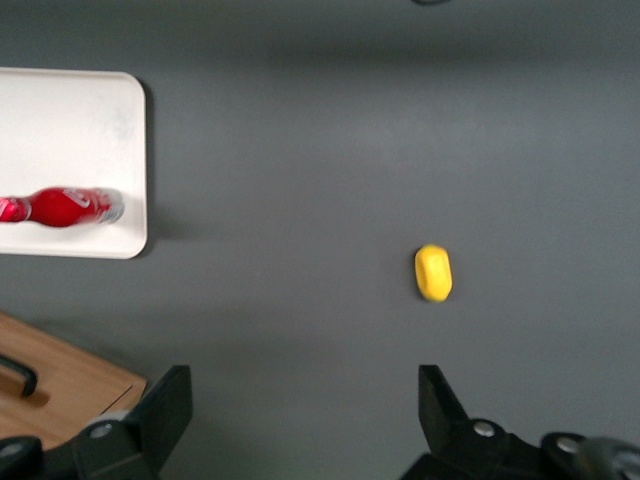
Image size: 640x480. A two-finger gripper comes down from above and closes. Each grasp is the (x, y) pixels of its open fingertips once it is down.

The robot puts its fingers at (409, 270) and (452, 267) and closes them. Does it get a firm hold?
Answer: Yes

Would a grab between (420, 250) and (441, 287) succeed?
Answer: No

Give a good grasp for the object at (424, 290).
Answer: [[409, 275], [452, 267]]

